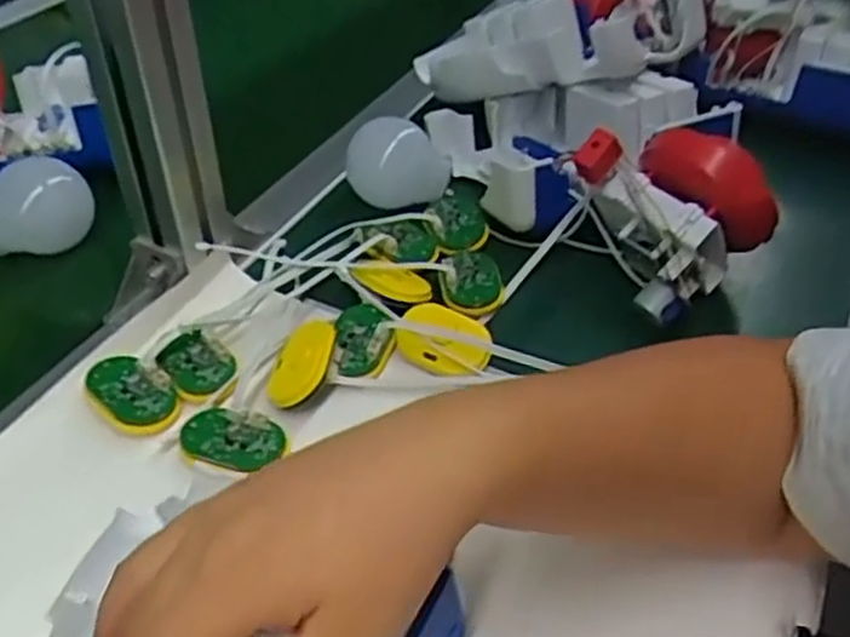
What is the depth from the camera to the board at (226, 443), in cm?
39.8
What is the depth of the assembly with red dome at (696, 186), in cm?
47.7
